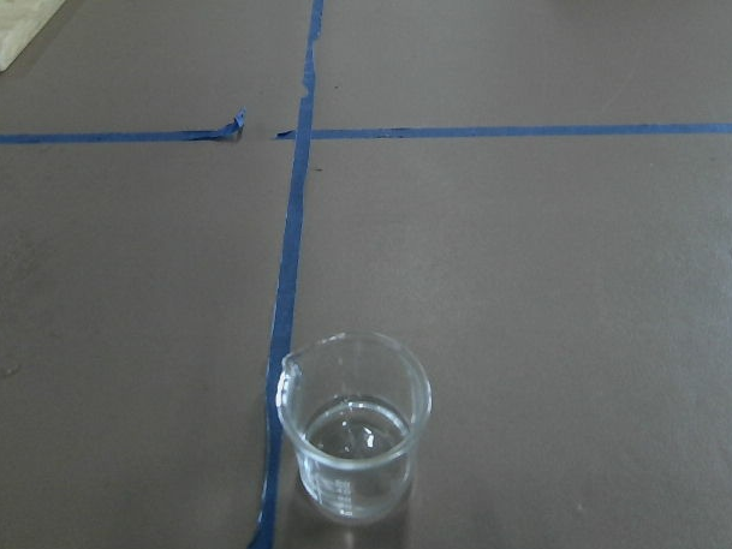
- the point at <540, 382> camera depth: 0.252m
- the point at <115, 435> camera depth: 0.236m
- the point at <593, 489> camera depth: 0.222m
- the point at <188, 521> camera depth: 0.214m
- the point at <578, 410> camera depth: 0.244m
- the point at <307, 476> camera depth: 0.206m
